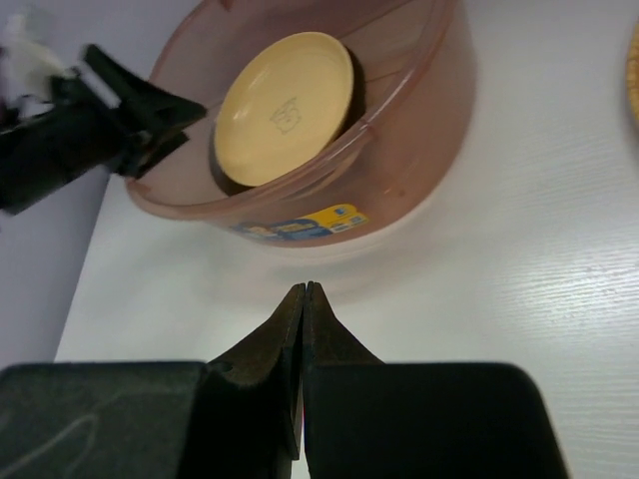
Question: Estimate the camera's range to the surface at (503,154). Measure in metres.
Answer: about 0.368m

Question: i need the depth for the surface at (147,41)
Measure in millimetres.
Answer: about 624mm

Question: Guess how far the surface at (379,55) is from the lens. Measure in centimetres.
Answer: about 52.1cm

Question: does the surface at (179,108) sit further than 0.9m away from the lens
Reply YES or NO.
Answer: NO

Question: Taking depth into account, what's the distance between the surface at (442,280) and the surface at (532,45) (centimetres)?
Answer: about 26.1cm

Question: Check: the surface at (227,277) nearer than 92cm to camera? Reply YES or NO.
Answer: YES

